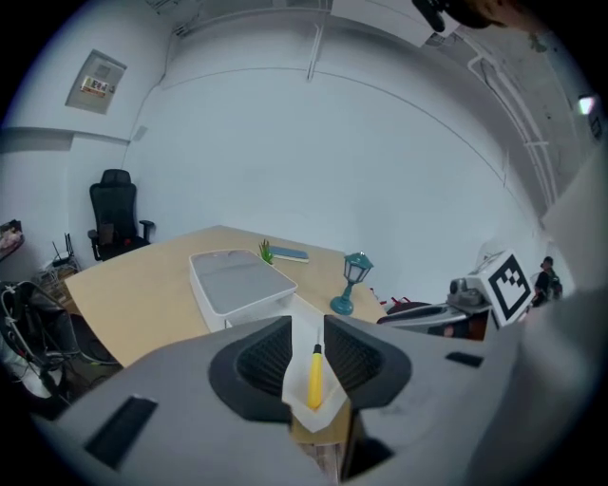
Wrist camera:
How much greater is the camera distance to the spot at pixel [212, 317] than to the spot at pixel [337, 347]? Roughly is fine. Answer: I'd say 5 inches.
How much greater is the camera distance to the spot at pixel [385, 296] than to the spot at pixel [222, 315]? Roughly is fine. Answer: I'd say 37 inches.
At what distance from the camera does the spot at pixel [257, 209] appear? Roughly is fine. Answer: Depth: 39 inches.
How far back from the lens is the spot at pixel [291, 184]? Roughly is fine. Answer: The camera is 37 inches from the spot at pixel [291, 184].
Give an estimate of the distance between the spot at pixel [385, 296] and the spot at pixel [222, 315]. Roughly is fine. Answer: Around 52 inches.
